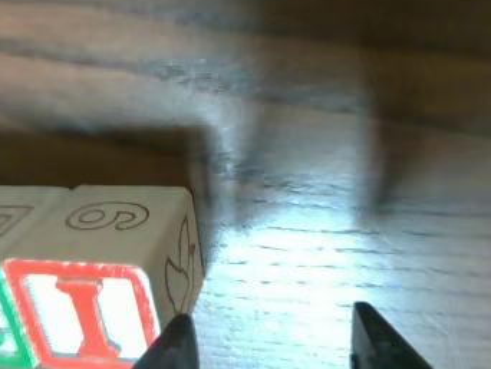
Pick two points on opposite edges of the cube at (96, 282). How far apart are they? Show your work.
Real size ≈ 4.6 cm
Edges: (33, 345), (188, 193)
Size in pixels = sqrt((188 - 33)^2 + (345 - 193)^2) = 217 px
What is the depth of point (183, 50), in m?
0.096
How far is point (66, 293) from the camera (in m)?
0.091
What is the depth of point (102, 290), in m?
0.089
